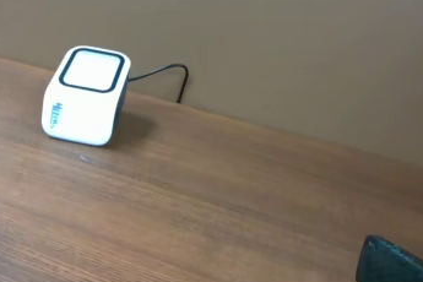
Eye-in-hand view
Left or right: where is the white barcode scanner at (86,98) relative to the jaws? left
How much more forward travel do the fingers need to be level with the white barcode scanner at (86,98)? 36.9 centimetres
